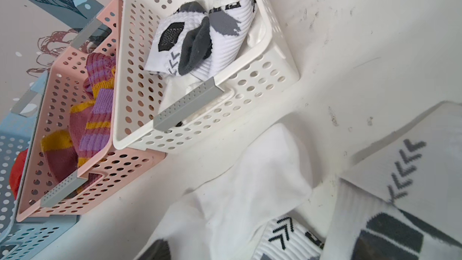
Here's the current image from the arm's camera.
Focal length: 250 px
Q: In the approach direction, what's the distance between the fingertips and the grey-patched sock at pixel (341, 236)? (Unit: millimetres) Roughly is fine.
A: Roughly 60 millimeters.
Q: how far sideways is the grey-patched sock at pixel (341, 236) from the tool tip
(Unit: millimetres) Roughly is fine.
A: Looks like 57 millimeters right.
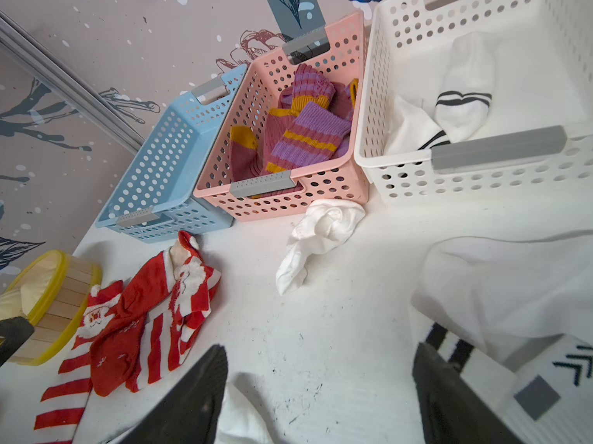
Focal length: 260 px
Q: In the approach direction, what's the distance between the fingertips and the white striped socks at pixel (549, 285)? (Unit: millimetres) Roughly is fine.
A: Roughly 83 millimeters.
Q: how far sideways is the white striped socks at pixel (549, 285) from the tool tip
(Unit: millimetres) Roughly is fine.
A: Looks like 165 millimeters right.
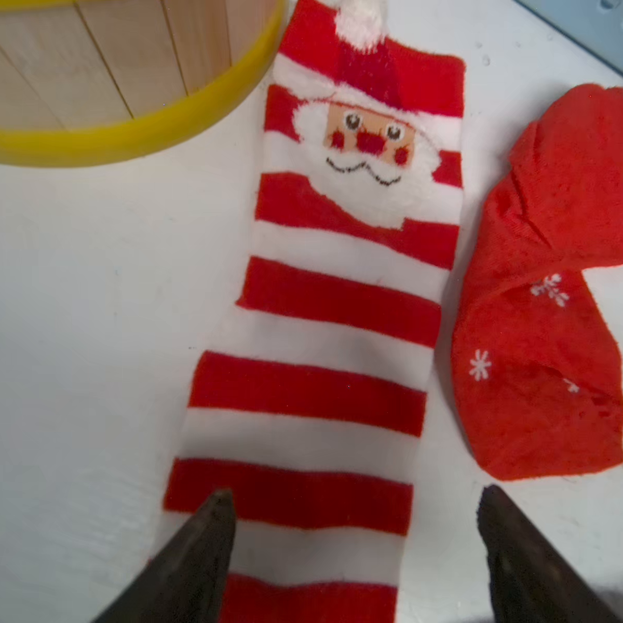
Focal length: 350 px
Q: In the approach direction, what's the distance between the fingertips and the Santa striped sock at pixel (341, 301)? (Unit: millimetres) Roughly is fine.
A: Roughly 46 millimeters.
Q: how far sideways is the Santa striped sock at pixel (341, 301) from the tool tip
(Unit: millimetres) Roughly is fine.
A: Looks like 4 millimeters left.
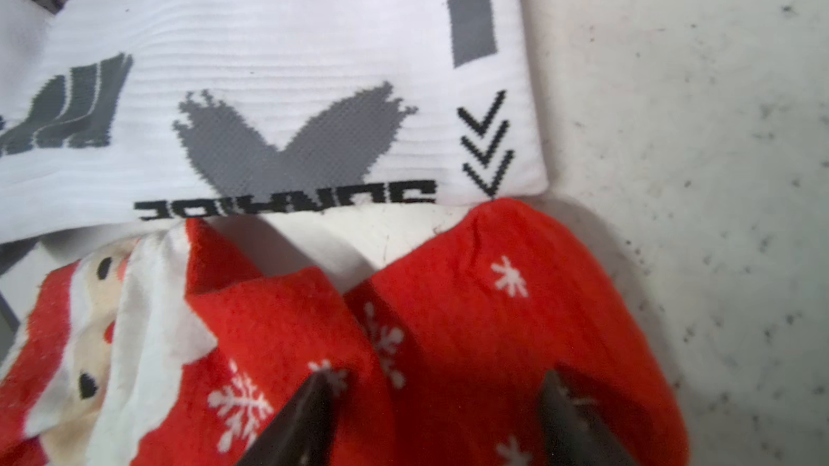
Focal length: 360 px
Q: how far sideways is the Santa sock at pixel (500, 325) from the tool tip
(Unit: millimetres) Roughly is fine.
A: Looks like 16 millimeters right.
